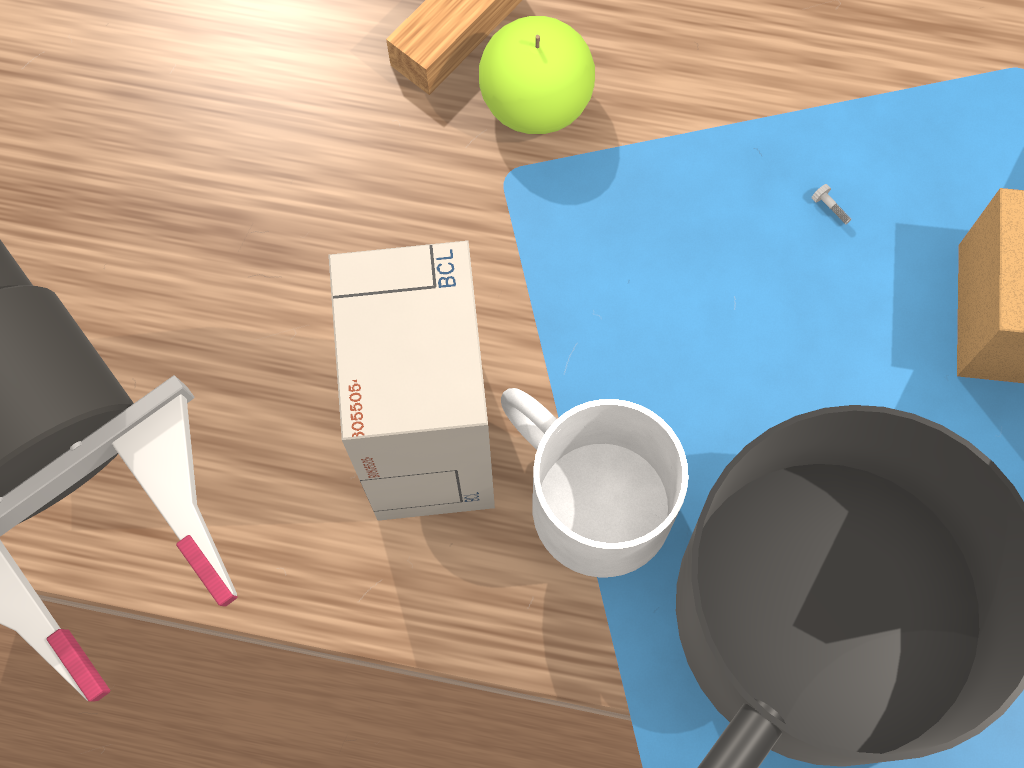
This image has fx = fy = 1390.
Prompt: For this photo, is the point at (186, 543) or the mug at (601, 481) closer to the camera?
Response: the point at (186, 543)

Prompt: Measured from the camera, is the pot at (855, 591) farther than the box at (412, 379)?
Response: yes

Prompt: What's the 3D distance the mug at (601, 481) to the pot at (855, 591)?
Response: 149 mm

